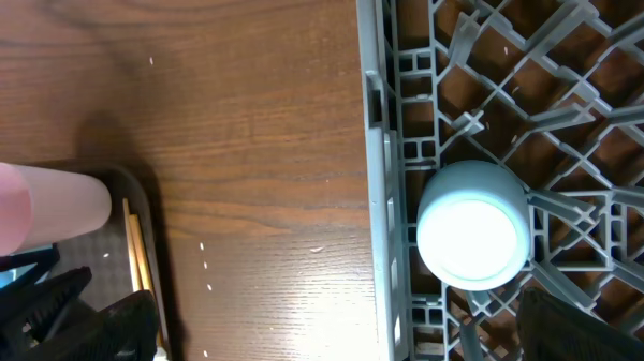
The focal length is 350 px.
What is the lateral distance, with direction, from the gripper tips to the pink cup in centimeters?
24.0 to the left
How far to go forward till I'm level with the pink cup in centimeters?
18.6
